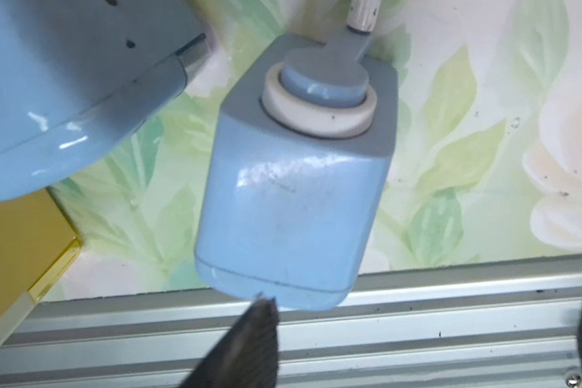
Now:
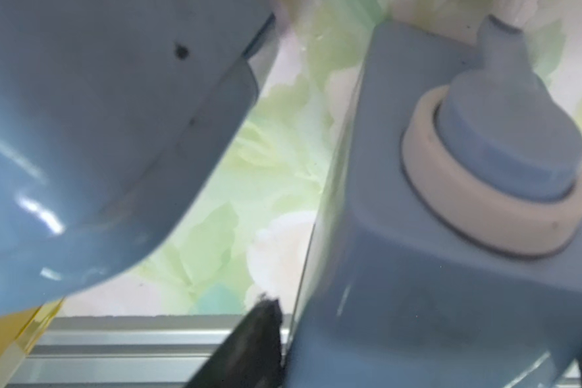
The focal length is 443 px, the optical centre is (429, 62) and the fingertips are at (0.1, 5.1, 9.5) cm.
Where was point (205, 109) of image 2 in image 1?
[144, 76]
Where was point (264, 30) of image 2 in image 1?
[194, 42]
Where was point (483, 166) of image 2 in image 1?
[305, 93]
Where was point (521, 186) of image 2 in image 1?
[330, 101]
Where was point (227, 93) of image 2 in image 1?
[161, 71]
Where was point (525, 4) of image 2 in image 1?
[364, 14]
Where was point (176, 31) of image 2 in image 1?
[127, 33]
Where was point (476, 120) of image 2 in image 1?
[299, 64]
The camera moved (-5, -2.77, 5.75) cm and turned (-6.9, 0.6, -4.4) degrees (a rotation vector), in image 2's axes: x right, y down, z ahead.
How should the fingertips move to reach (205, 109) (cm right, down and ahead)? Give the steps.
In image 1: (144, 76)
Lens distortion: small
Without the rotation = (144, 76) rotated by (6.9, -0.6, 4.4) degrees = (137, 0)
Parallax in y = 0 - 109 = -109 px
Pixels from centre = 0 - 62 = -62 px
Depth = (focal length × move down - pixels from centre × move ahead) / parallax = (443 × (-2.77) - (-62) × 5.75) / (-109) = (-1227.11 - (-356.5)) / (-109) = -870.61 / (-109) = 8.0 cm
Right of the camera = (x - centre x) × depth / focal length = (205 - 429) × 8.0 / 443 = -4.0 cm
Down from the camera = (y - centre y) × depth / focal length = (109 - 62) × 8.0 / 443 = 0.8 cm
From the fingertips = (right, down, depth) - fingertips = (-4.0, 0.8, 8.0) - (0.1, 5.1, 9.5) = (-4.1, -4.3, -1.5) cm
Between the fingers? no
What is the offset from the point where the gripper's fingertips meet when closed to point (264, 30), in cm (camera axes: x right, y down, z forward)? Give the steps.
In image 1: (194, 42)
Lens distortion: small
Without the rotation = (194, 42) rotated by (6.9, -0.6, 4.4) degrees = (189, -31)
Parallax in x = 189 - 264 = -75 px
Pixels from centre = 189 - 429 = -240 px
Depth = (focal length × move right - pixels from centre × move ahead) / parallax = (443 × (-5) - (-240) × 5.75) / (-75) = (-2215 - (-1380)) / (-75) = -835 / (-75) = 11.1 cm
Right of the camera = (x - centre x) × depth / focal length = (264 - 429) × 11.1 / 443 = -4.1 cm
Down from the camera = (y - centre y) × depth / focal length = (30 - 62) × 11.1 / 443 = -0.8 cm
From the fingertips = (right, down, depth) - fingertips = (-4.1, -0.8, 11.1) - (0.1, 5.1, 9.5) = (-4.2, -5.9, 1.6) cm
Between the fingers? no
